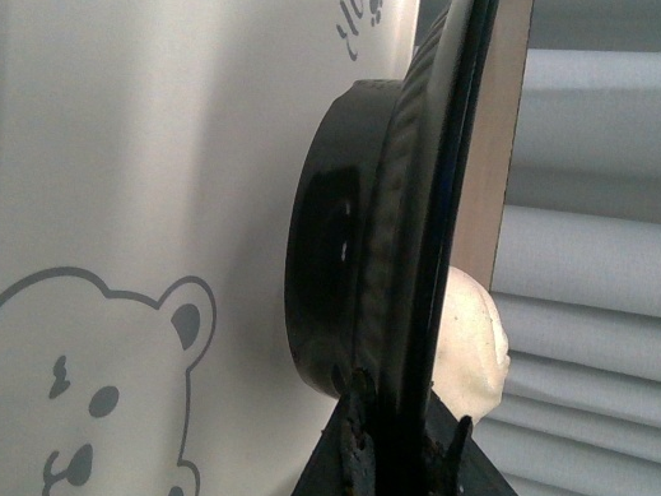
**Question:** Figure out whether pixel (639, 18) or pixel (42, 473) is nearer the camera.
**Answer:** Pixel (42, 473).

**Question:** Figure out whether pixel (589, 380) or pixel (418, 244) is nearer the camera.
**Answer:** Pixel (418, 244).

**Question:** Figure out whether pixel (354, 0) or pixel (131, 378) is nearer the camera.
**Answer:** Pixel (131, 378).

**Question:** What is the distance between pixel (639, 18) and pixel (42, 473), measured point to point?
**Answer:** 40.9 cm.

